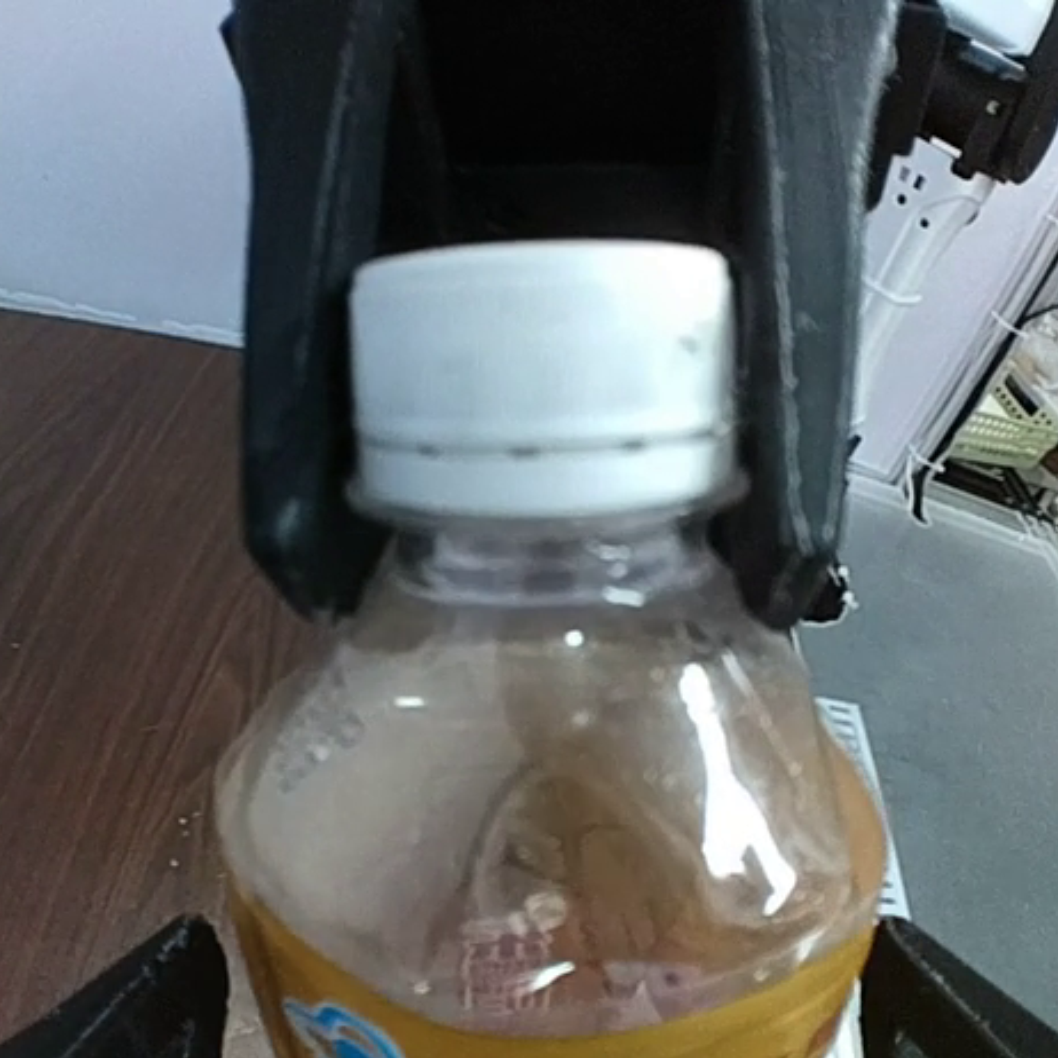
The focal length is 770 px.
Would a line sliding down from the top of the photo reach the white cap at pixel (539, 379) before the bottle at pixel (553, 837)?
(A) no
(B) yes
B
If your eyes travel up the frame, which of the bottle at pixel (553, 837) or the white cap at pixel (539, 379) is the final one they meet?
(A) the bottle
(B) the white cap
B
